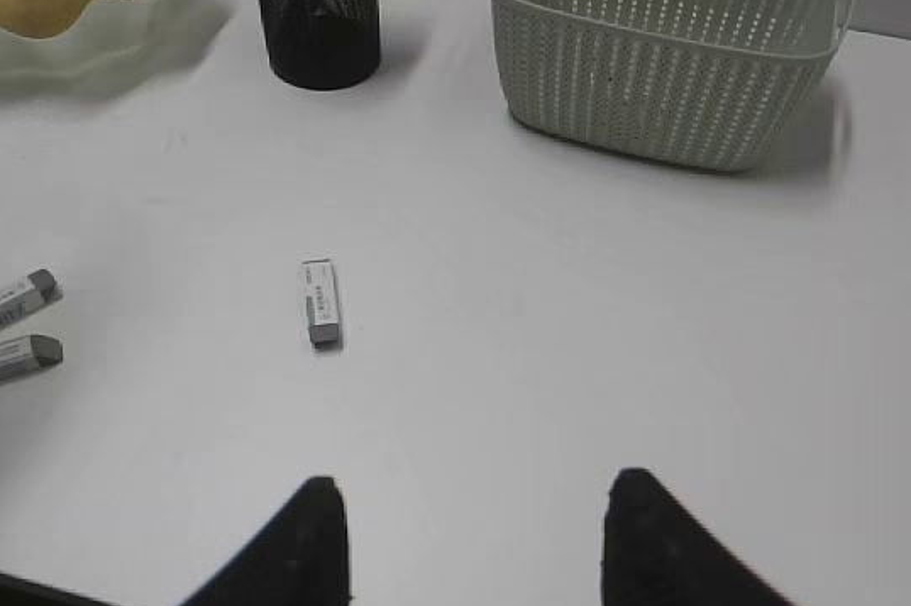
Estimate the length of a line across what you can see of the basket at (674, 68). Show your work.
Physical size: about 18.2 cm
Opposite edges: (500, 81), (822, 81)
Apparent size = 822 - 500 = 322 px
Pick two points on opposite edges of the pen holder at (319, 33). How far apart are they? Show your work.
Physical size: about 7.3 cm
Opposite edges: (266, 41), (380, 41)
Apparent size = 380 - 266 = 114 px
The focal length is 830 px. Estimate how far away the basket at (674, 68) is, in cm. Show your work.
Depth = focal length * physical size / apparent size = 830 * 18.2 / 322 = 46.9 cm
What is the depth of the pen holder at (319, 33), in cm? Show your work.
Depth = focal length * physical size / apparent size = 830 * 7.3 / 114 = 53.1 cm
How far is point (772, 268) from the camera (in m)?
0.459
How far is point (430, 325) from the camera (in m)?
0.424
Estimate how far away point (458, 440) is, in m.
0.382
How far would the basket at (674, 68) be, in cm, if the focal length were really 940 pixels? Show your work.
Depth = focal length * physical size / apparent size = 940 * 18.2 / 322 = 53.1 cm
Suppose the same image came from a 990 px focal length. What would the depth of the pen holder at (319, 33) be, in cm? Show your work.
Depth = focal length * physical size / apparent size = 990 * 7.3 / 114 = 63.4 cm
